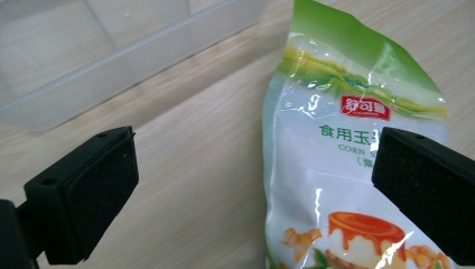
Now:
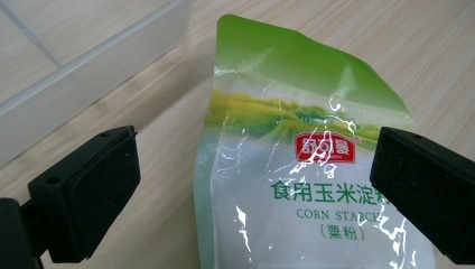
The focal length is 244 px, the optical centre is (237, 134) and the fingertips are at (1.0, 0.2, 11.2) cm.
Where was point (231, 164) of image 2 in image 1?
[290, 105]
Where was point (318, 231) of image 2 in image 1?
[355, 160]
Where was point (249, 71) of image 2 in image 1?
[315, 37]
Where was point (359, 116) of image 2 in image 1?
[396, 89]
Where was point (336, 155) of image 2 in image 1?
[374, 113]
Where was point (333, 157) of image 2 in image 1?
[371, 114]
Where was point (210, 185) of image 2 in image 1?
[273, 118]
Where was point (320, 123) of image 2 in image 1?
[362, 90]
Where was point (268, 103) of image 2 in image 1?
[324, 63]
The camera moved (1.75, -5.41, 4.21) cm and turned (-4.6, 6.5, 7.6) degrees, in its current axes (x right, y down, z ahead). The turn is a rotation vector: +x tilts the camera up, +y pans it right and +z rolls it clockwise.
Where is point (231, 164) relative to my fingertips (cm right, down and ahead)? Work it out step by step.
Same point in image 1: (290, 105)
Lens distortion: small
Without the rotation = (290, 105) rotated by (4.6, -6.5, -7.6) degrees = (257, 81)
Disparity in y = 81 - 164 = -83 px
Pixels from centre = 81 - 134 = -53 px
Depth = (focal length * move down - pixels from centre * move ahead) / disparity = (244 * (-5.41) - (-53) * 4.21) / (-83) = (-1320.04 - (-223.13)) / (-83) = -1096.91 / (-83) = 13.2 cm
Right of the camera = (x - centre x) * depth / focal length = (231 - 237) * 13.2 / 244 = -0.3 cm
Down from the camera = (y - centre y) * depth / focal length = (164 - 134) * 13.2 / 244 = 1.6 cm
Offset = (right, down, depth) - fingertips = (-0.3, 1.6, 13.2) - (1.0, 0.2, 11.2) = (-1.3, 1.4, 2.0) cm
Would the fingertips close on that exact spot? no
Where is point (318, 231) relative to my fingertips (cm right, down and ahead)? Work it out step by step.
Same point in image 1: (355, 160)
Lens distortion: small
Without the rotation = (355, 160) rotated by (4.6, -6.5, -7.6) degrees = (323, 126)
Disparity in y = 126 - 231 = -105 px
Pixels from centre = 126 - 134 = -8 px
Depth = (focal length * move down - pixels from centre * move ahead) / disparity = (244 * (-5.41) - (-8) * 4.21) / (-105) = (-1320.04 - (-33.68)) / (-105) = -1286.36 / (-105) = 12.3 cm
Right of the camera = (x - centre x) * depth / focal length = (318 - 237) * 12.3 / 244 = 4.1 cm
Down from the camera = (y - centre y) * depth / focal length = (231 - 134) * 12.3 / 244 = 4.9 cm
Offset = (right, down, depth) - fingertips = (4.1, 4.9, 12.3) - (1.0, 0.2, 11.2) = (3.1, 4.7, 1.1) cm
Would the fingertips close on that exact spot? no
